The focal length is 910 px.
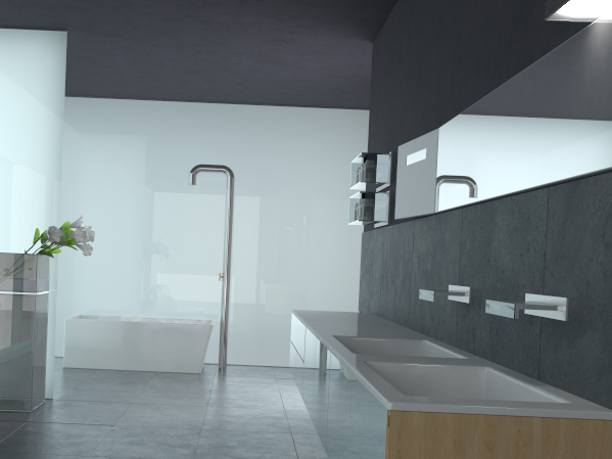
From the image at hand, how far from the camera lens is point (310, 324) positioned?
6.39 m

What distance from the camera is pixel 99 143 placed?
13.0 metres

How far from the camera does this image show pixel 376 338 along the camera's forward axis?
5503mm

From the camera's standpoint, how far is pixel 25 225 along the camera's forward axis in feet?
29.9

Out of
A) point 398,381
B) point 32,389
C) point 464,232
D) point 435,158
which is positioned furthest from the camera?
point 32,389

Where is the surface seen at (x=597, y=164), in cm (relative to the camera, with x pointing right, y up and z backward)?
(98, 22, -317)

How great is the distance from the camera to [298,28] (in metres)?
8.92

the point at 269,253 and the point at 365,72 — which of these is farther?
the point at 269,253

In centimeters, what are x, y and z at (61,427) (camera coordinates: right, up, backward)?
(-211, -171, -764)

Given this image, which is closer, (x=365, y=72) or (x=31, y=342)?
(x=31, y=342)

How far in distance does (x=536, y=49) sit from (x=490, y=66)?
743 millimetres

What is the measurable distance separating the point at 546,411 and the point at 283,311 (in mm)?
10287

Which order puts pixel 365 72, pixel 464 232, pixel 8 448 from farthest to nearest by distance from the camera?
pixel 365 72 → pixel 8 448 → pixel 464 232

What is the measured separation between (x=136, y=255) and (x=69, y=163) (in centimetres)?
164

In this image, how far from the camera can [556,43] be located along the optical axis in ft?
12.4

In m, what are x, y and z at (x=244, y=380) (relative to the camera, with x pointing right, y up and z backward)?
(-0.78, -1.92, -11.38)

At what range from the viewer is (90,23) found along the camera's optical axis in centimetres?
894

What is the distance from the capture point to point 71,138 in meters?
13.0

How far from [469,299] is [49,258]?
17.4ft

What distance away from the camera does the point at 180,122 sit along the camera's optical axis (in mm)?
13105

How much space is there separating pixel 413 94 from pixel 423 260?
1.48m

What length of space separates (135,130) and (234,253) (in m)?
2.27

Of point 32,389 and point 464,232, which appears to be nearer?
point 464,232
